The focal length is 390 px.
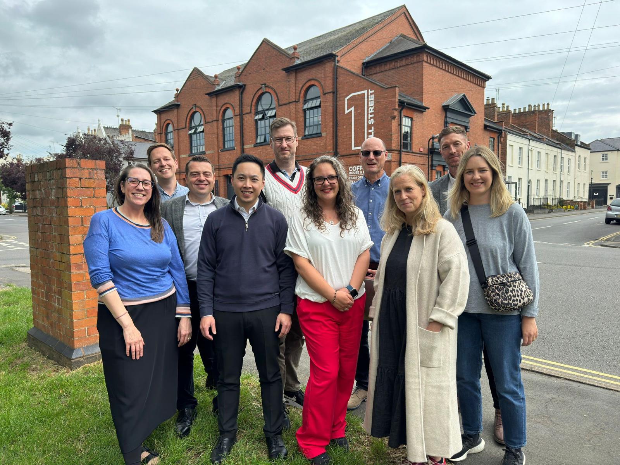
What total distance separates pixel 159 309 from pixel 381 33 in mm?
25020

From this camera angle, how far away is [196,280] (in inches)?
120

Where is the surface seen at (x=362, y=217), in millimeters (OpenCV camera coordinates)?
(421, -119, 3107)

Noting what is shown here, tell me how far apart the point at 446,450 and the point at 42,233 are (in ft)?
16.3

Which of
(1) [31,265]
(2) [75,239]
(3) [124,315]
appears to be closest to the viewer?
(3) [124,315]

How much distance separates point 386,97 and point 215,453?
64.4ft

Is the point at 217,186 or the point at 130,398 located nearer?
the point at 130,398

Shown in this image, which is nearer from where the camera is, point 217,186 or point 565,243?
point 565,243

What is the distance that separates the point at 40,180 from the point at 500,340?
5.21m

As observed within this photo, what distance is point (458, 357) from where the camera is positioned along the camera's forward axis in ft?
9.44

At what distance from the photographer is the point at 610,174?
66.5m

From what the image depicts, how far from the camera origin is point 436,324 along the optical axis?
251 centimetres

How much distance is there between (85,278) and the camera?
4.41 metres

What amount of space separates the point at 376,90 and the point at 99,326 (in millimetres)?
20093

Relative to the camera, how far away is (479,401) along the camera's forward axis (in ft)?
9.64

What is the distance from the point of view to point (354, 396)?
375 centimetres

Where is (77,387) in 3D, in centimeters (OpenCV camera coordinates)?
(-229, 152, 385)

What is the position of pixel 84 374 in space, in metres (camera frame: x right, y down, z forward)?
(-2.39, 1.51, 4.15)

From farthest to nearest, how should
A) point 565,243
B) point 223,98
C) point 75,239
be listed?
point 223,98
point 565,243
point 75,239

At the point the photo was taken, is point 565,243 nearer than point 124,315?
No

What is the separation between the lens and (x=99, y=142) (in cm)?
2912

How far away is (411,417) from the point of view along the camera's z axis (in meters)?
2.54

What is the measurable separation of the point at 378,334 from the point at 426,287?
51cm
